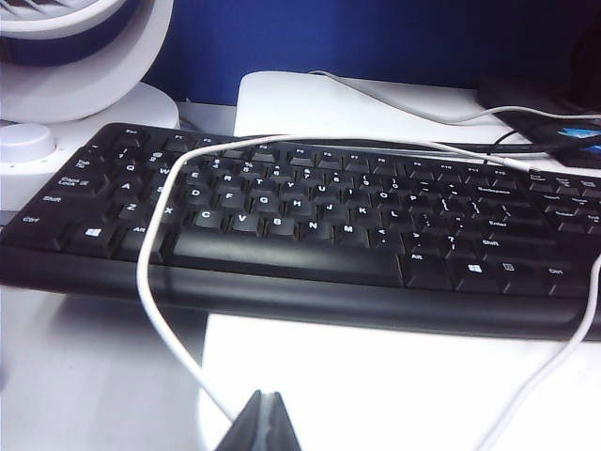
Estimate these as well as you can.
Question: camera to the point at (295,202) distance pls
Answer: approx. 24.4 cm

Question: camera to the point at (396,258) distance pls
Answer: approx. 21.4 cm

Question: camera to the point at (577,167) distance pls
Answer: approx. 37.5 cm

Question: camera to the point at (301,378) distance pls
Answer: approx. 17.6 cm

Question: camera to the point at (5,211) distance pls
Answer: approx. 29.1 cm

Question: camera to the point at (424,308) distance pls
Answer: approx. 19.7 cm

